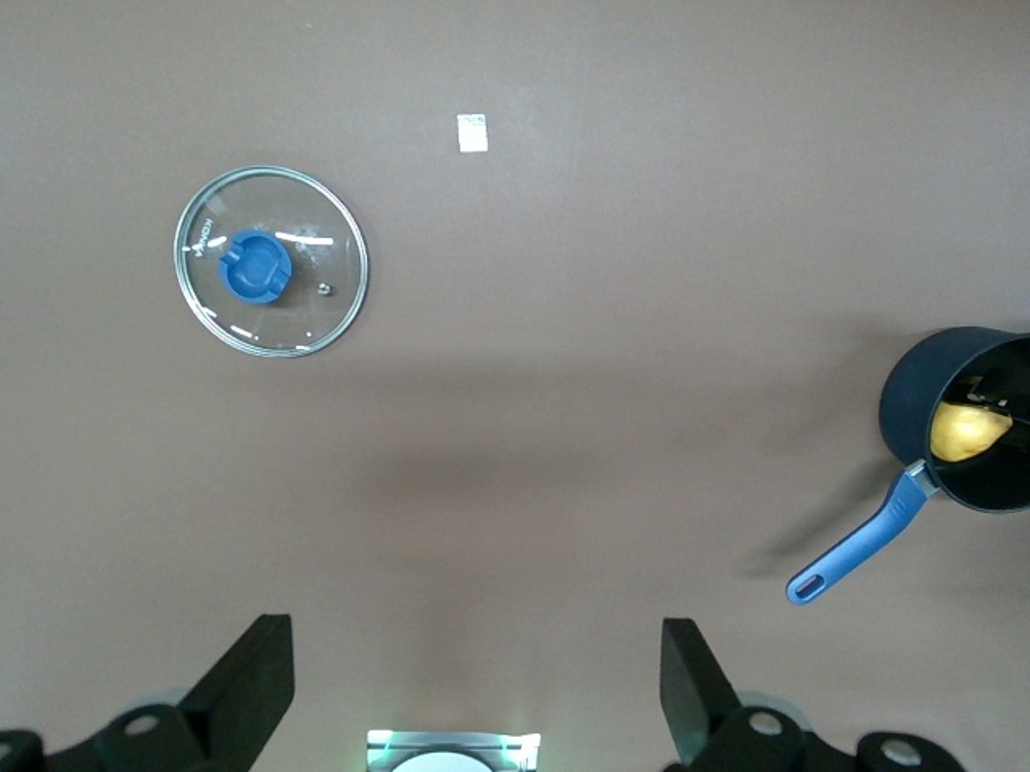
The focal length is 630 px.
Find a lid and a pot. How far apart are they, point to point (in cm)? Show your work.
Lid: at (314, 296), depth ≈ 57.5 cm
Pot: at (919, 402), depth ≈ 57.2 cm
Offset in the image plane ≈ 56.8 cm
Depth offset = 57.5 - 57.2 = 0.3 cm
Straight-line distance = sqrt(offset in the image plane^2 + depth offset^2) = sqrt(56.8^2 + 0.3^2) = 56.8 cm
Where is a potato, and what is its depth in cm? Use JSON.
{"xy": [963, 428], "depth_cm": 60.8}
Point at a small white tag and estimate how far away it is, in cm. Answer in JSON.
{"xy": [472, 132], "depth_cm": 54.8}
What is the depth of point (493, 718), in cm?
70.3
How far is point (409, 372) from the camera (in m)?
0.599
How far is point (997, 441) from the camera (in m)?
0.629
